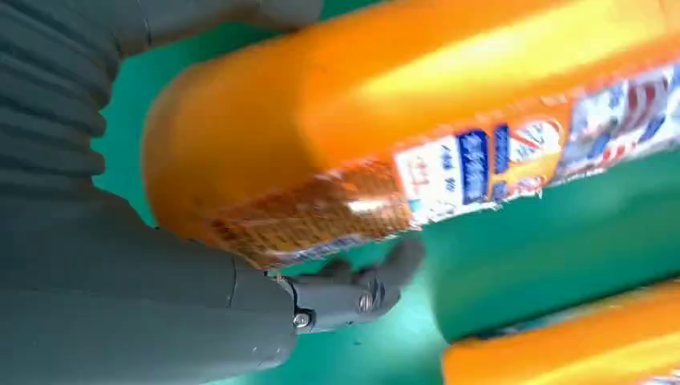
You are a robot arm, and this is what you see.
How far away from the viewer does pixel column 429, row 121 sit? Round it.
11 cm.

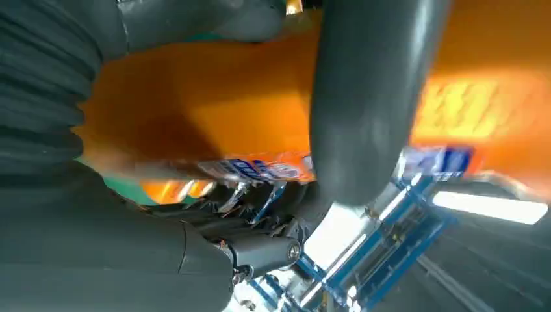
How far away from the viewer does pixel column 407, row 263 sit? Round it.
255 cm.

